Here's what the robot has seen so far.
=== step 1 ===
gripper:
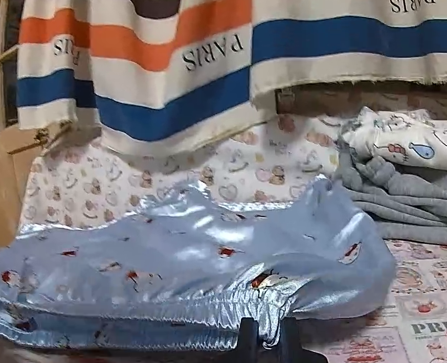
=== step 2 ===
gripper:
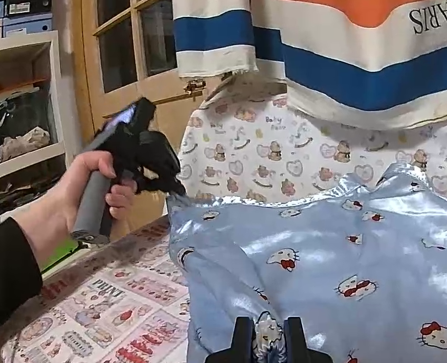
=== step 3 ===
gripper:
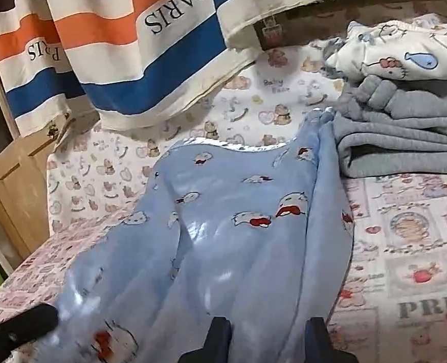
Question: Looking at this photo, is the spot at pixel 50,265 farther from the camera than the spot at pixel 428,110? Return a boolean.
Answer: true

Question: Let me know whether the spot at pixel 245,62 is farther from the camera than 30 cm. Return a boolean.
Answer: true

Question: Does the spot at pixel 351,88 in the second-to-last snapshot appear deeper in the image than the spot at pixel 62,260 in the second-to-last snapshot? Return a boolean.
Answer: false

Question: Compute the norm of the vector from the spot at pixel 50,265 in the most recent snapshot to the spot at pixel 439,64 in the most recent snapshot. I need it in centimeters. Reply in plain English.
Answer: About 54.2 cm.

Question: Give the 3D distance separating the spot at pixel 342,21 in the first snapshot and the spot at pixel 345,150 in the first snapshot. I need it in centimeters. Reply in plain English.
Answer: 22.4 cm or so.

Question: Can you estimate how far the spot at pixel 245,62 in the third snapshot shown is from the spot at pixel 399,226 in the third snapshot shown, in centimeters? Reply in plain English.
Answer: They're about 36.9 cm apart.

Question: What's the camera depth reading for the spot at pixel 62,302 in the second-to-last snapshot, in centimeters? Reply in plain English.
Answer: Depth: 27.4 cm.

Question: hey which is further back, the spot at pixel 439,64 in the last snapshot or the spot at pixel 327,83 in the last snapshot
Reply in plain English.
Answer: That's the spot at pixel 327,83 in the last snapshot.

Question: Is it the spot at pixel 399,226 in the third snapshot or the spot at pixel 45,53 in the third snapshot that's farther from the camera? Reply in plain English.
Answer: The spot at pixel 45,53 in the third snapshot is the farther one.

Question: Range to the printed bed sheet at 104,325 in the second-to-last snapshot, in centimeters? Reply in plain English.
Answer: I'd estimate 23.2 cm.

